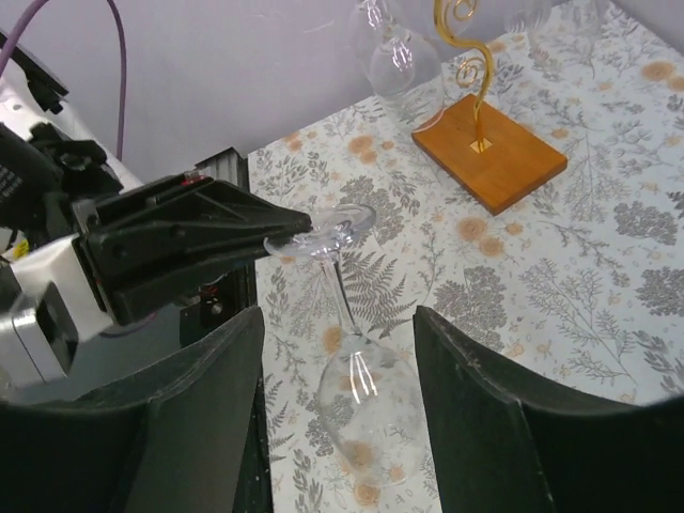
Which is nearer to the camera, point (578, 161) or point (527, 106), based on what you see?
point (578, 161)

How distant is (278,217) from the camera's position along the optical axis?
0.269m

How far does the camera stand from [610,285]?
0.470m

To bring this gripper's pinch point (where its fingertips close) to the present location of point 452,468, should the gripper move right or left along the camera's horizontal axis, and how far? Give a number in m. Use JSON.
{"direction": "right", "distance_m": 0.027}

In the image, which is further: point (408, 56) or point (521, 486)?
point (408, 56)

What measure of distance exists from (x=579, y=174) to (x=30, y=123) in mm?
621

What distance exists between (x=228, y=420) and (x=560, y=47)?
31.78 inches

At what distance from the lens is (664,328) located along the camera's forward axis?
429 millimetres

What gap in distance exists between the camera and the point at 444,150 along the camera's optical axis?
64.1cm

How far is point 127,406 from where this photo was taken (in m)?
0.062

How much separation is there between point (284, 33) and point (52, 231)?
1.923 feet

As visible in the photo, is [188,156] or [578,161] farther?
[188,156]

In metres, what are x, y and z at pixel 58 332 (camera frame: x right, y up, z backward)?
(-0.147, -0.037, -0.215)

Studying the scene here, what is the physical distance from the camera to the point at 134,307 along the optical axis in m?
0.243

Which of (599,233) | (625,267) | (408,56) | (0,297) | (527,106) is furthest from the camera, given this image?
(527,106)

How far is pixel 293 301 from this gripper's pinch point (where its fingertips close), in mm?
485

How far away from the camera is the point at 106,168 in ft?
1.150

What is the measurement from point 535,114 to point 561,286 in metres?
0.295

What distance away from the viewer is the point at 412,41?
0.425 metres

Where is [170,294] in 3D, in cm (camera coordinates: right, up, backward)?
(-10.5, -2.0, -25.5)

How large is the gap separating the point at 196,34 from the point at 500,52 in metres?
0.526

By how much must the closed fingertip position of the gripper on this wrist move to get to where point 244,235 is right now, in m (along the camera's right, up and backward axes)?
(-0.059, 0.035, -0.109)

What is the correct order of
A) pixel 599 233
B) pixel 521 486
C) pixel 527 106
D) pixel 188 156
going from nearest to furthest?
pixel 521 486
pixel 599 233
pixel 527 106
pixel 188 156

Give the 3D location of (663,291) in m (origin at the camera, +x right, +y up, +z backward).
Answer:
(0.346, -0.032, -0.448)

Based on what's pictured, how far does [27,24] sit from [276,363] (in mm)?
605

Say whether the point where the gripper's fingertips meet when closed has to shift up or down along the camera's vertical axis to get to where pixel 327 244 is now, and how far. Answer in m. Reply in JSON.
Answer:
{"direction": "up", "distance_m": 0.029}

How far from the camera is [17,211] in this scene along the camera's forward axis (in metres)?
0.270
